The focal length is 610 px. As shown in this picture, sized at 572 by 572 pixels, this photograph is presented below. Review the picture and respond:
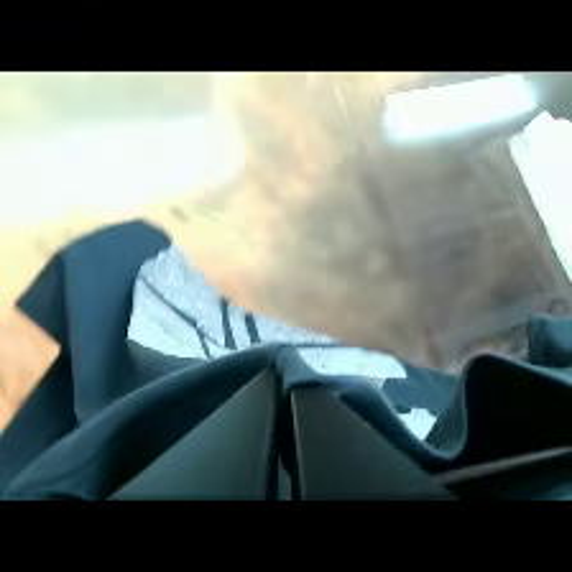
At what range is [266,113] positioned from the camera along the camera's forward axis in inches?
22.86

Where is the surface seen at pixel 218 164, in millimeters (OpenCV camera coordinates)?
(-43, -117, 549)

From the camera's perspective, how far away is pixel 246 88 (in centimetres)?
57.6

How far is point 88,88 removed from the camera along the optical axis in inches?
20.06

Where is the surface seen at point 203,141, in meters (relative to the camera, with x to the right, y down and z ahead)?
(-0.057, -0.137, 0.547)

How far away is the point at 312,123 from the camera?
1.973 ft

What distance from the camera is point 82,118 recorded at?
0.50m

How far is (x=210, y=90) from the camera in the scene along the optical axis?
55.9 centimetres

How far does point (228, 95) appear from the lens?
0.57 meters

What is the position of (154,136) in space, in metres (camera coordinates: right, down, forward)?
(-0.096, -0.137, 0.527)

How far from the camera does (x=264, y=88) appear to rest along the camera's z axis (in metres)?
0.58

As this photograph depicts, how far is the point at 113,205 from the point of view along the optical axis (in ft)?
1.64
